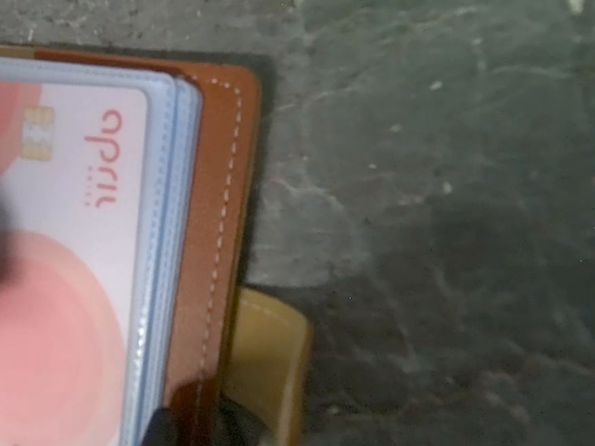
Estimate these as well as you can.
Looking through the camera, point (113,130) is about 88 mm away.
The real-world distance between point (572,417) and point (400,371) is approximately 26 mm.
From the viewpoint of this photo, point (438,356) is 92 mm away.
